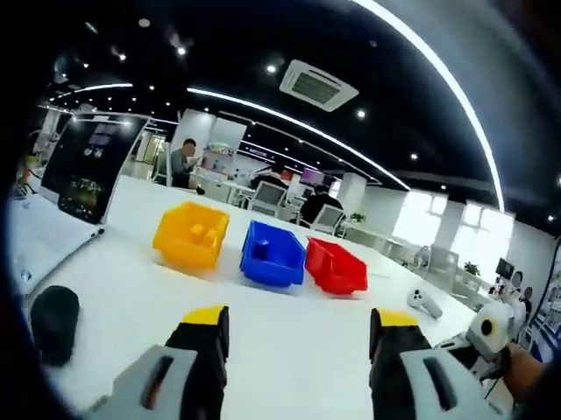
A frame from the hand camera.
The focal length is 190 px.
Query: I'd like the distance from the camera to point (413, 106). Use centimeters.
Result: 181.8 centimeters
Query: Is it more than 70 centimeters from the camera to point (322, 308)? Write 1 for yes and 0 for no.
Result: 0
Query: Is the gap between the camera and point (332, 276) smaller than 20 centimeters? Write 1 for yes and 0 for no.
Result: 0
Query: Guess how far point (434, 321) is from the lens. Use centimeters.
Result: 35.3 centimeters
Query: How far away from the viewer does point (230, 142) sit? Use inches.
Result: 140.5 inches
